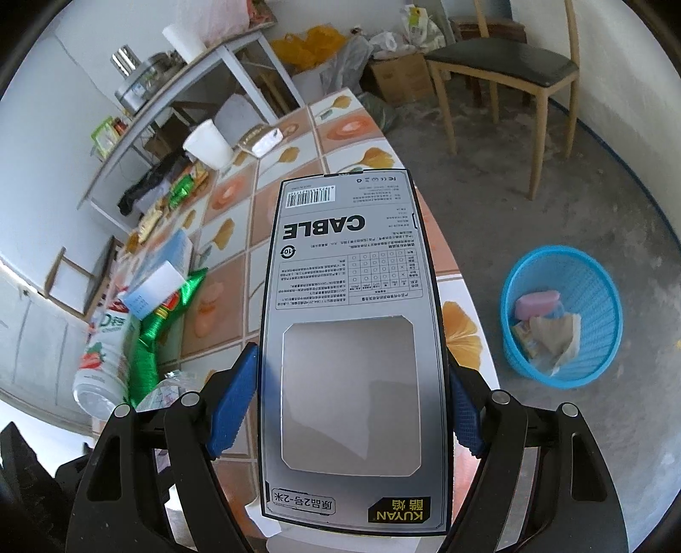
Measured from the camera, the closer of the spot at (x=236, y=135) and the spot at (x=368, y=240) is the spot at (x=368, y=240).
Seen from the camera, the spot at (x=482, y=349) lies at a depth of 143 mm.
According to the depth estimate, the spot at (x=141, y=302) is 200 mm from the camera.
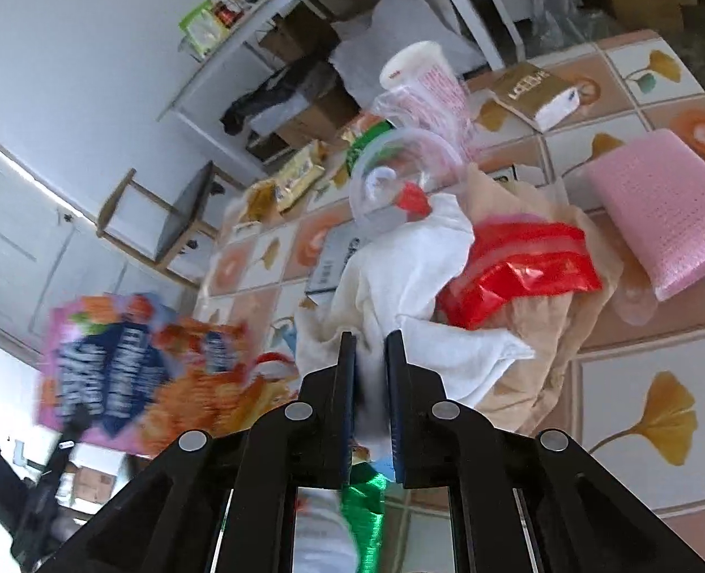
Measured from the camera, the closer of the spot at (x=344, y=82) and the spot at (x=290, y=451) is the spot at (x=290, y=451).
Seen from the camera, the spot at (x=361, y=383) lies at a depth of 112 mm.
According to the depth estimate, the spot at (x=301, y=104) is 1176 mm from the camera.
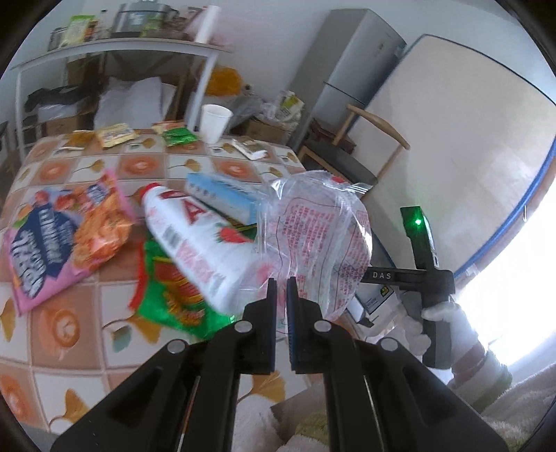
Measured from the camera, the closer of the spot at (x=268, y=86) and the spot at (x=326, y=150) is the spot at (x=326, y=150).
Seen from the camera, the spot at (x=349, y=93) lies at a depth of 1525 mm.
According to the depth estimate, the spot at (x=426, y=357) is 181 mm from the camera.
